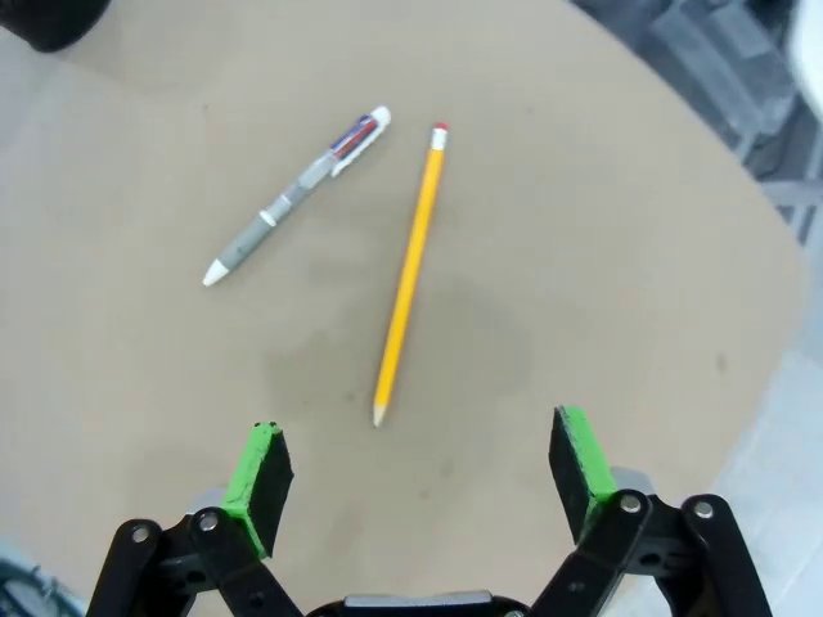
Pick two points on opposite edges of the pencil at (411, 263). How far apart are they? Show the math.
Physical size ≈ 18.3 cm
Edge pixels: (376, 426), (443, 122)
Size in the image = √((443 − 376)² + (426 − 122)²) = 311 px
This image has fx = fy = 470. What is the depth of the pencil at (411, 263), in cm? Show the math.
Distance = focal length × physical size ÷ size in the image = 470 × 18.3 ÷ 311 = 27.7 cm
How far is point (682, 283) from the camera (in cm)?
29.2
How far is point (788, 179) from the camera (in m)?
1.235
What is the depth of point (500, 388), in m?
0.283
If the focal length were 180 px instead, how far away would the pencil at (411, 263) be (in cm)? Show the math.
Distance = focal length × physical size ÷ size in the image = 180 × 18.3 ÷ 311 = 10.6 cm
